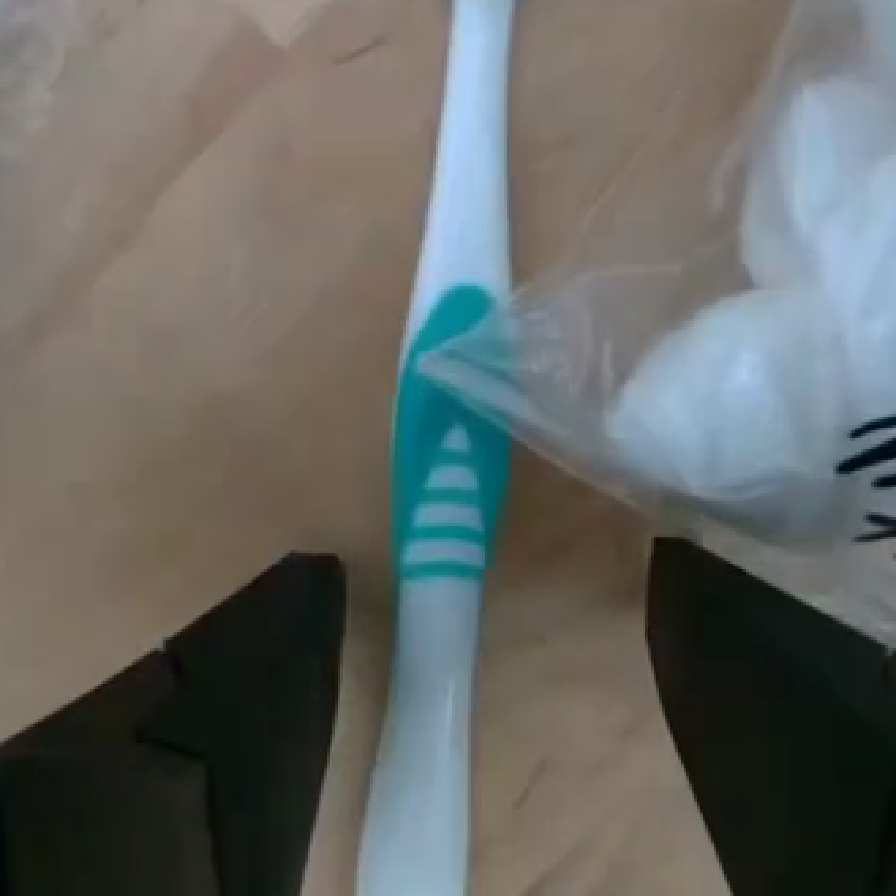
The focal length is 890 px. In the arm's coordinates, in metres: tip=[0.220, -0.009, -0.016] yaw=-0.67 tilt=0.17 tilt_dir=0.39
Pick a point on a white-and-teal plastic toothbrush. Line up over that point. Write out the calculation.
White-and-teal plastic toothbrush: at (450, 464)
Spot straight below the gripper: (486, 568)
Offset right in the image ≈ -0.005 m
Offset up in the image ≈ 0.015 m
Image right, in the arm's axes = (cos(yaw), sin(yaw)) = (cos(-0.67), sin(-0.67)) = (0.784, -0.621)
Image up, in the arm's axes = (-sin(yaw), cos(yaw)) = (0.621, 0.784)
Move = offset right × image right + offset up × image up = -0.005 × (0.784, -0.621) + 0.015 × (0.621, 0.784) = (0.005, 0.015) m
Goal = tip + move = (0.220, -0.009) + (0.005, 0.015) = (0.225, 0.006) m
Length of the move = √(0.005² + 0.015²) = 0.016 m
Lined up before moving (within 0.02 m)? 0.016 < 0.02, so yes
